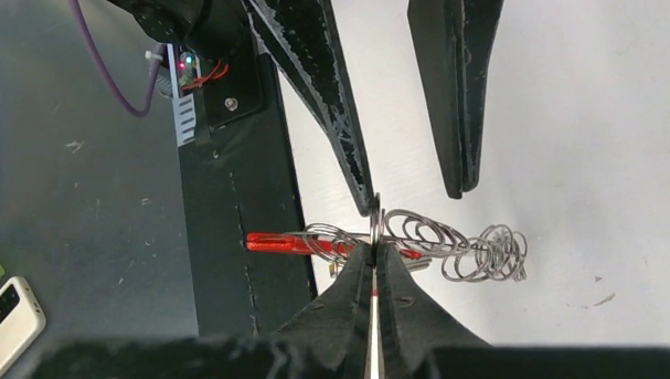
For the log: distance between the point at 503,80 and the point at 200,101?
(A) 8.5 in
(B) 12.9 in
(C) 19.7 in
(D) 30.1 in
Answer: B
I'd like the distance from the camera to the point at 200,101.
(A) 6.5 in
(B) 11.8 in
(C) 3.6 in
(D) 21.6 in
Answer: D
Which is the more distant of the point at 362,254 and the point at 584,334?
(A) the point at 362,254
(B) the point at 584,334
Answer: B
Please identify which of the point at 503,80 and the point at 661,141 is nearest the camera.
(A) the point at 503,80
(B) the point at 661,141
Answer: B
